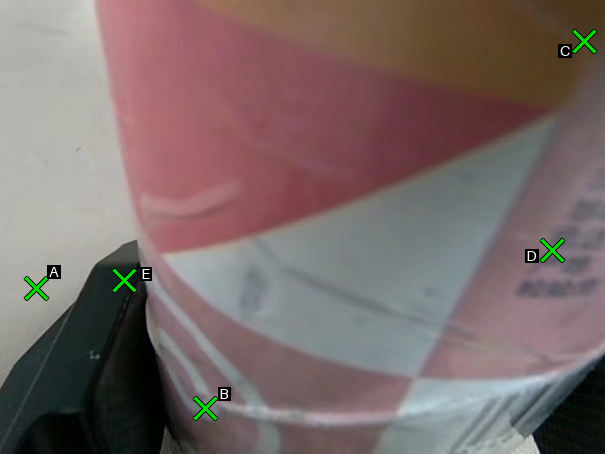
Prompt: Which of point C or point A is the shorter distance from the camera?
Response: point C

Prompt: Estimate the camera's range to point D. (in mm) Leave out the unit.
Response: 55

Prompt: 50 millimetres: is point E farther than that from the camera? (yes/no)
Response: Yes

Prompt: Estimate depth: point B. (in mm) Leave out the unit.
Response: 62

